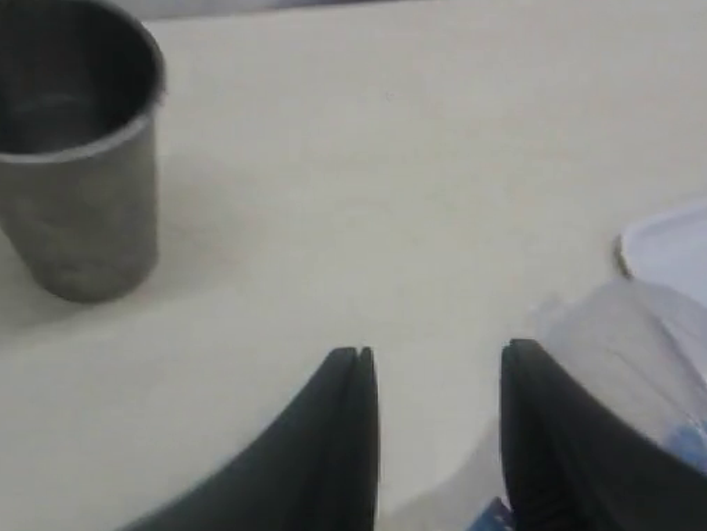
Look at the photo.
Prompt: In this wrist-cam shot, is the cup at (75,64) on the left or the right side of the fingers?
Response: left

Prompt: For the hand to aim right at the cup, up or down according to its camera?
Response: up

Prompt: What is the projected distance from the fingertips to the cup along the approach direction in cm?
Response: 21.4 centimetres

